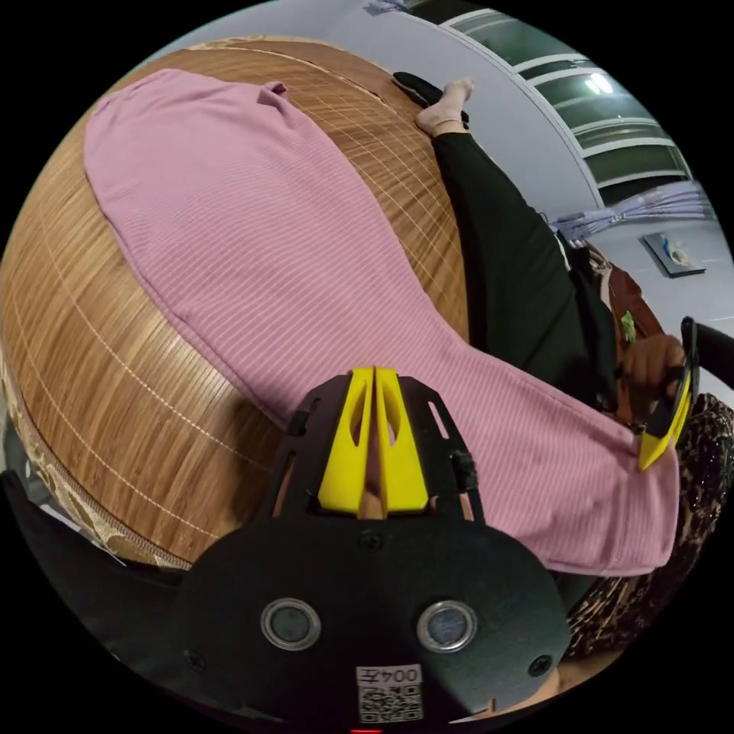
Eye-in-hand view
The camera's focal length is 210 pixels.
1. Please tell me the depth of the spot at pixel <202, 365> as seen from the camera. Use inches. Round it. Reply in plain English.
Along the camera's viewing axis, the spot at pixel <202, 365> is 6 inches out.
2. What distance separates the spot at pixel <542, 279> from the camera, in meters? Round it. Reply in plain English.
From where the picture was taken, the spot at pixel <542, 279> is about 0.32 meters away.
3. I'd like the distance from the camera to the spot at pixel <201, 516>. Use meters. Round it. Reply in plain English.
Looking through the camera, the spot at pixel <201, 516> is about 0.14 meters away.
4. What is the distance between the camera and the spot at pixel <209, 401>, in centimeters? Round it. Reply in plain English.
The spot at pixel <209, 401> appears at a camera distance of 16 centimeters.
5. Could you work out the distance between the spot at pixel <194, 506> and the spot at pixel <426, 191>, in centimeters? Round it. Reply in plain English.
Straight-line distance, the spot at pixel <194, 506> to the spot at pixel <426, 191>: 65 centimeters.
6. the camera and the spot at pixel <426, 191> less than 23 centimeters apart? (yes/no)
no
